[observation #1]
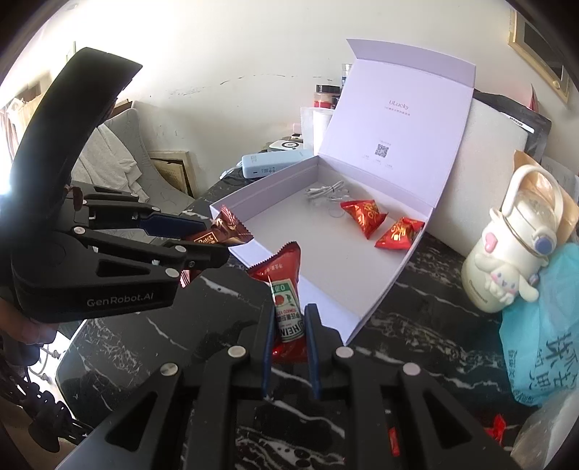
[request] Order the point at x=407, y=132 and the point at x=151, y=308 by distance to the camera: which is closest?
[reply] point at x=151, y=308
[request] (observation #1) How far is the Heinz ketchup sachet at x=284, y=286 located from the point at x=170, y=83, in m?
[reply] 0.944
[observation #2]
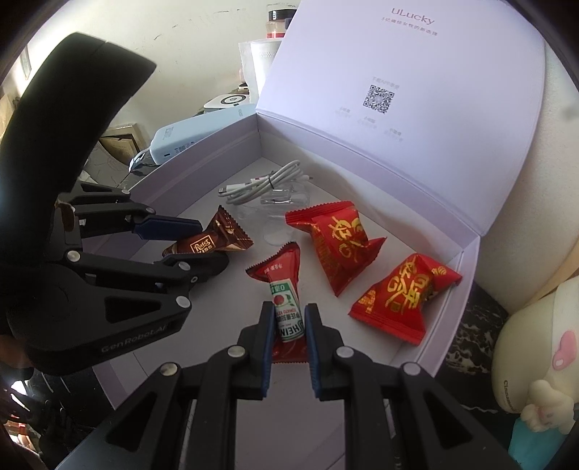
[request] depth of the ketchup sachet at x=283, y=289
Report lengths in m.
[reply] 0.119
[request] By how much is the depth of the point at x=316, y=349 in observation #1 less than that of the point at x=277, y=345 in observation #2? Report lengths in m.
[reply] 0.029
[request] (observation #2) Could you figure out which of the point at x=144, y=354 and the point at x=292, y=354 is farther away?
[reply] point at x=144, y=354
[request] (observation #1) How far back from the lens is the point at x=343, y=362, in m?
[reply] 0.068
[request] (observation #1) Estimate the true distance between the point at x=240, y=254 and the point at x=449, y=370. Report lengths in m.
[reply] 0.292
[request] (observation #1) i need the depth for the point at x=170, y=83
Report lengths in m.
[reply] 0.597
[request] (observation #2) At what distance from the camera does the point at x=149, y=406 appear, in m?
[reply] 0.047
